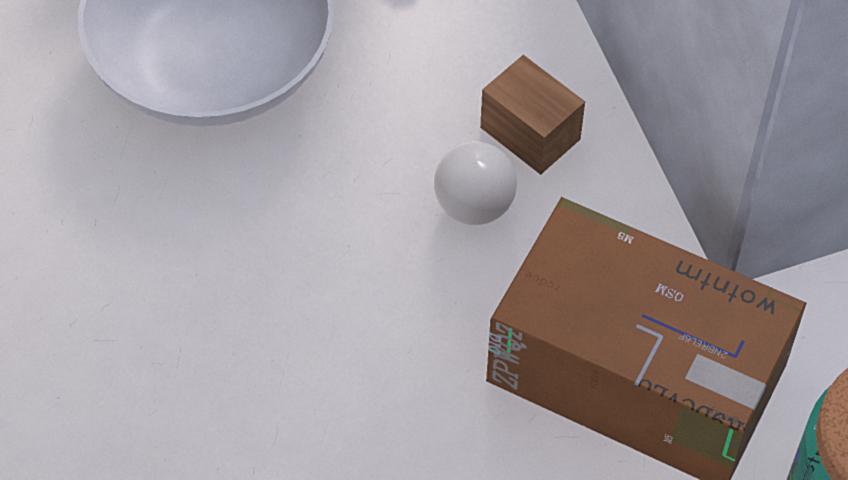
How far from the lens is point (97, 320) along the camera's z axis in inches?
40.65

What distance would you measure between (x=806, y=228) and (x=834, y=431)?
0.533 feet

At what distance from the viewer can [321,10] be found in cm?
110.0

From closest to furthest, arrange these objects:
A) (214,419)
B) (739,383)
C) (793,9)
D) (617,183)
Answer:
(793,9)
(739,383)
(214,419)
(617,183)

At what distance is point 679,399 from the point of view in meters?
0.939

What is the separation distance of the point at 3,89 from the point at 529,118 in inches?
11.29

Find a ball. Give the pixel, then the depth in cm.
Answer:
(475,183), 103.0 cm

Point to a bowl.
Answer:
(204, 54)

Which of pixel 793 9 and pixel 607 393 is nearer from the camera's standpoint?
pixel 793 9

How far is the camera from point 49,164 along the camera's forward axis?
1.082 metres

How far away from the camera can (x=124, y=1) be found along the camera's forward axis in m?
1.117

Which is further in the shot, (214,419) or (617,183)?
(617,183)

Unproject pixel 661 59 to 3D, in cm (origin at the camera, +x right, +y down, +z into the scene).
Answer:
(11.9, -9.1, 103.1)

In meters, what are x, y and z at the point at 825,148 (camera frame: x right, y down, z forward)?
(0.188, -0.043, 0.959)

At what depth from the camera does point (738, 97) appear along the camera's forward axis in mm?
942

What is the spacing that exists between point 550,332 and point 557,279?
0.029 metres

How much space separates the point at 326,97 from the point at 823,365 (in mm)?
300

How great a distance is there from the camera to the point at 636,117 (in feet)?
3.605

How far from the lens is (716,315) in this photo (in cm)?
96.2
